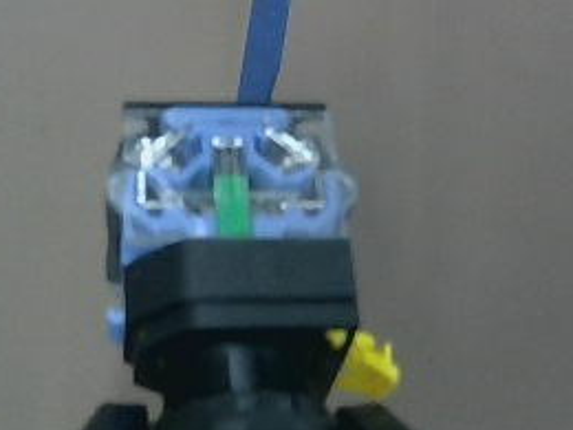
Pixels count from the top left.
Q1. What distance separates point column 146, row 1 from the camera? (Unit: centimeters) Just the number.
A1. 25.7

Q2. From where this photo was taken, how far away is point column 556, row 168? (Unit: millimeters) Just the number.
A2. 273

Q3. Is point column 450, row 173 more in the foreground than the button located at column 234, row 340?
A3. nope

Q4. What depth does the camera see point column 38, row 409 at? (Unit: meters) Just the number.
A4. 0.228

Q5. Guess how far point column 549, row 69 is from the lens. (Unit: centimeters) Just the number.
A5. 27.9

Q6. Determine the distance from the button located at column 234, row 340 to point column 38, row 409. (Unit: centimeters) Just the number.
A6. 10.5

